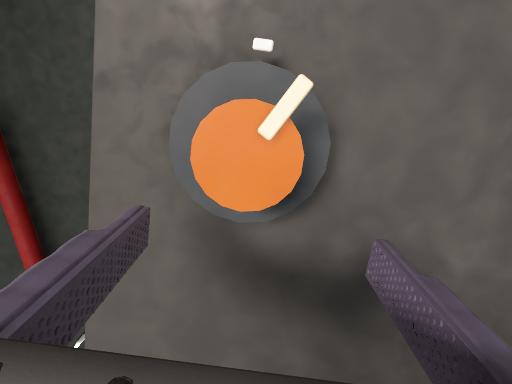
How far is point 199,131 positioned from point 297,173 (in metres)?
0.061

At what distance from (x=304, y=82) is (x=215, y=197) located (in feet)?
0.271

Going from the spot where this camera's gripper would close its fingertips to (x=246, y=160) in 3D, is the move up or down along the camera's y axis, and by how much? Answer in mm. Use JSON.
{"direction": "up", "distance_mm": 47}

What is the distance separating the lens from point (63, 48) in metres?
1.120

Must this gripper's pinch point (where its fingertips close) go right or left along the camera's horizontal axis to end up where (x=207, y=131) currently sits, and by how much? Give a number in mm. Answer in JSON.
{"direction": "left", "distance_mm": 30}

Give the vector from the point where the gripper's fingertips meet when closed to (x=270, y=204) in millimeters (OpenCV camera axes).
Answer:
(6, -22, 6)

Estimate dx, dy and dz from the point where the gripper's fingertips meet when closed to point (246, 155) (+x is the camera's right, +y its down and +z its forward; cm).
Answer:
(-0.8, -5.0, -0.1)

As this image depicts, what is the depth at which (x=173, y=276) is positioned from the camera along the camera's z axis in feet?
1.044

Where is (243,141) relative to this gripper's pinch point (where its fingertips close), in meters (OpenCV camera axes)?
(-0.010, -0.058, -0.003)

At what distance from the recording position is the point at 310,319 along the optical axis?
12.90 inches

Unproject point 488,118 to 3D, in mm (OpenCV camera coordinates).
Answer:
(186, -59, 284)

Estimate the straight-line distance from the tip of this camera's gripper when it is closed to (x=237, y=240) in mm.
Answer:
106

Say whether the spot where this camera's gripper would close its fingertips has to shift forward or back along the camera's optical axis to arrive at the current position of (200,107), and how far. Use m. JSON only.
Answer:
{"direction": "forward", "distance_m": 0.050}

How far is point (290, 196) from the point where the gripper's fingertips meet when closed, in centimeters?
7.4

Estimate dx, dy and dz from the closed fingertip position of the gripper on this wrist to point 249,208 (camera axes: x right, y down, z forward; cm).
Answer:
(-0.6, -1.9, 0.6)

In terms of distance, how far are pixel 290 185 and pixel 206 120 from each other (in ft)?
0.201

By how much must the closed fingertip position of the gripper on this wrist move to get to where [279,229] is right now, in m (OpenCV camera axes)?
(0.018, 0.003, 0.101)

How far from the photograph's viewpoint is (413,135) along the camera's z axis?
28.8cm

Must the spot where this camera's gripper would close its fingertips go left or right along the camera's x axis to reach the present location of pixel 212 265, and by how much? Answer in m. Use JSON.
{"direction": "left", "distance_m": 0.041}

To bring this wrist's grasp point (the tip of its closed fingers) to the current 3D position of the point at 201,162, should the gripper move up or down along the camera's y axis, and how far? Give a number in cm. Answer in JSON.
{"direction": "up", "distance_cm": 4.6}
